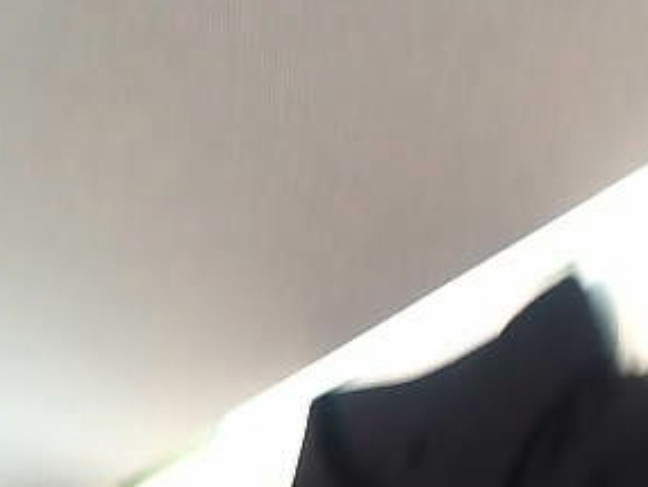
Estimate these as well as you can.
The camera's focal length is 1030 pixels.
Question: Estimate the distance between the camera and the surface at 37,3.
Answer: 24.2 cm

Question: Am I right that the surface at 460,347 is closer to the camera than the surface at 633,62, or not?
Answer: Nope

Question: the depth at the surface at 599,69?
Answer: 23.3 cm

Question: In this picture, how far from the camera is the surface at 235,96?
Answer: 26.6 cm

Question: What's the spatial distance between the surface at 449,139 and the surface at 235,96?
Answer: 5.5 cm

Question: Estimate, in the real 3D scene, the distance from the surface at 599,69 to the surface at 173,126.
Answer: 11.4 cm

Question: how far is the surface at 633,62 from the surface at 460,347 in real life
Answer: 14.8 cm

